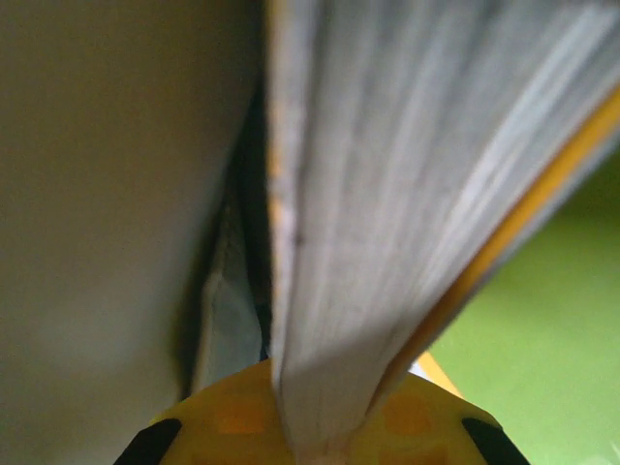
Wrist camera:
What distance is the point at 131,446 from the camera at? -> 2.2 inches
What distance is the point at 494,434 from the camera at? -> 2.2 inches
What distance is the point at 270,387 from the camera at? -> 2.9 inches
